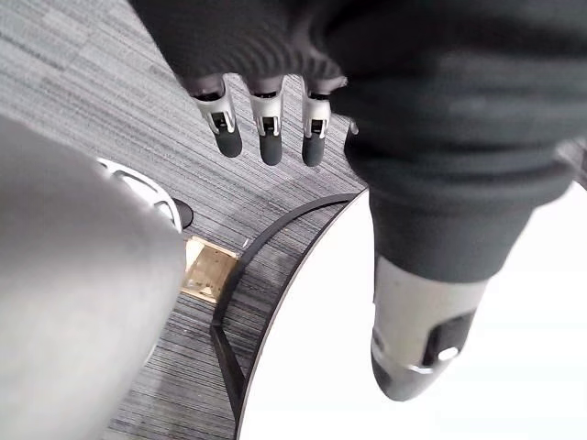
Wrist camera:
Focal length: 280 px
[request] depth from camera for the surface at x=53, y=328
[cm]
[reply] ~8.5cm.
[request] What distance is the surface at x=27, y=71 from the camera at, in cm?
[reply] ~48.6cm.
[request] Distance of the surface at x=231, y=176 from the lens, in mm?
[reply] ~588mm.
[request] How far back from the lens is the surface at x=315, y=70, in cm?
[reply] ~7.8cm.
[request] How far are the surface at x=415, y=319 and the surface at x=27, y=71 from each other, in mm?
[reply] ~730mm.
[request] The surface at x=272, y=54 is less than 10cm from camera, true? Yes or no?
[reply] Yes.
